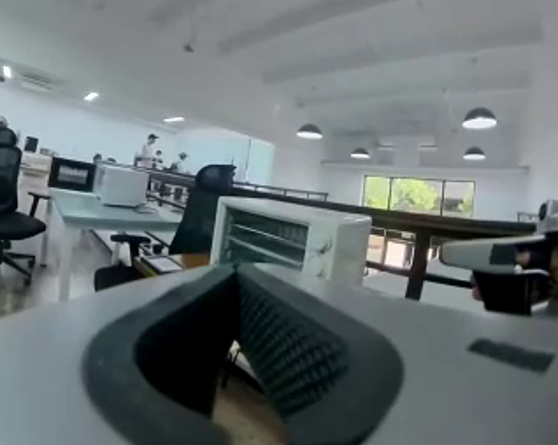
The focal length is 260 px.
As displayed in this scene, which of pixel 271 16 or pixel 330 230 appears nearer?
pixel 330 230

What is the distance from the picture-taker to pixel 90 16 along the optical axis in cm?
244.3

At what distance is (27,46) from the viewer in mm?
1998

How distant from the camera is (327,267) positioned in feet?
2.079

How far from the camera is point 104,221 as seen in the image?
1.213 metres

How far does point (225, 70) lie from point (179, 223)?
4.366 metres

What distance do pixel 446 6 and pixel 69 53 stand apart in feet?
17.739

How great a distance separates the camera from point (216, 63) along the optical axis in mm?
4442

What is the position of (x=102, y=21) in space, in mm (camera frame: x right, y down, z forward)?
(-2643, -2901, 2617)

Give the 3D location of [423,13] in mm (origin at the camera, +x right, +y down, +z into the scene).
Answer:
(2096, -2579, 2648)

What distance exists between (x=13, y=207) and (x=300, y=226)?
233.1 cm

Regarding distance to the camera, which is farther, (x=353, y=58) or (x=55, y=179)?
(x=353, y=58)

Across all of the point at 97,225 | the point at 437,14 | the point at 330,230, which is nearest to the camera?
the point at 330,230

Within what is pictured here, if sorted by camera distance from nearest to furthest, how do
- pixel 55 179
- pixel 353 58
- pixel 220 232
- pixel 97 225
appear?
pixel 220 232, pixel 97 225, pixel 55 179, pixel 353 58

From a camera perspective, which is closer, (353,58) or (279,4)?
(279,4)

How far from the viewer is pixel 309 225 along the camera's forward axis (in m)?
0.661

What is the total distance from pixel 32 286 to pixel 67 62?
10.420 ft

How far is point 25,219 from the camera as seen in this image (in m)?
1.532

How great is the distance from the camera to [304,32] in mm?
3424

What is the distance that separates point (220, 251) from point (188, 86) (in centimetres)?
442.8

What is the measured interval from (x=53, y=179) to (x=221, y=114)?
401.4 centimetres

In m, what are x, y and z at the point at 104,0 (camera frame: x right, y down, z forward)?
(-2.417, -2.984, 2.282)

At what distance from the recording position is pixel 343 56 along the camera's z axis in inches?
164.70
